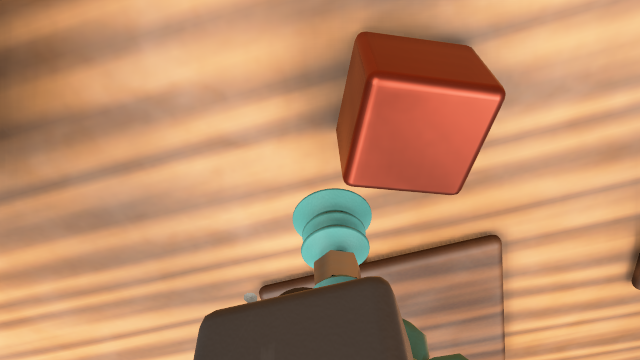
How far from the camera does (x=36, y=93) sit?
21.8 cm

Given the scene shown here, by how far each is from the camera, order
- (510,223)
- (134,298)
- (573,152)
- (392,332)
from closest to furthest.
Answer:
1. (392,332)
2. (573,152)
3. (510,223)
4. (134,298)

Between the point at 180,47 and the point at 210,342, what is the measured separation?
0.573ft

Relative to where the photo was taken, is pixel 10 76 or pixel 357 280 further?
pixel 10 76

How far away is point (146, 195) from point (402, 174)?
0.526 ft

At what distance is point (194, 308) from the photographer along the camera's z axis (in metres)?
0.342

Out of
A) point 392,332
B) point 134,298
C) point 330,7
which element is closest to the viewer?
point 392,332

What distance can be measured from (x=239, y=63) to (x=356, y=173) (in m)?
0.081

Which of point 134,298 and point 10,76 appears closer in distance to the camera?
point 10,76

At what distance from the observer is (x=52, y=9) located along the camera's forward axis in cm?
19.2

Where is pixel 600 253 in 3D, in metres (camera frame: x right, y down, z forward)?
(0.211, 0.055, 0.322)

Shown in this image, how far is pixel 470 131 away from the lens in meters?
0.185

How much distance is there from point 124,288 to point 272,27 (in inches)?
9.10

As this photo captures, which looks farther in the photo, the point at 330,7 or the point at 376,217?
the point at 376,217

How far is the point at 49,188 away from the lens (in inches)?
10.14

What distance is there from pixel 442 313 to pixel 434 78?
0.231 meters

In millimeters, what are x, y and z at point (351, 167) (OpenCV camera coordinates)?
(14, -6, 195)

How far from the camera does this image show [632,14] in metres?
0.206

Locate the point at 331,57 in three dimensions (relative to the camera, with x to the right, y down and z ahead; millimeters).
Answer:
(6, -61, 213)

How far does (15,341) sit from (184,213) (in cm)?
22.1

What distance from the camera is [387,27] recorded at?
205 mm

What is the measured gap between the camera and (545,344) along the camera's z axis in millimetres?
405

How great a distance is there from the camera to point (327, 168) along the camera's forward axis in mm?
258
